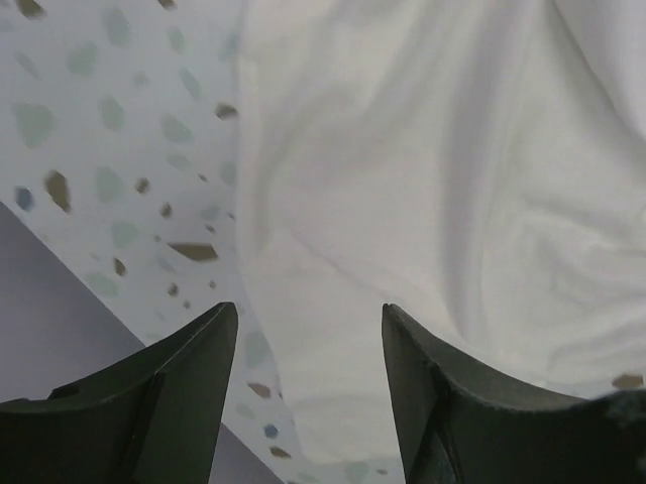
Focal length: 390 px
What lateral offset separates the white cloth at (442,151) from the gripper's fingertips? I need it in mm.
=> 73 right
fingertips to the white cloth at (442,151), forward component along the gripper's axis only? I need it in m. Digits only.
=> 0.107
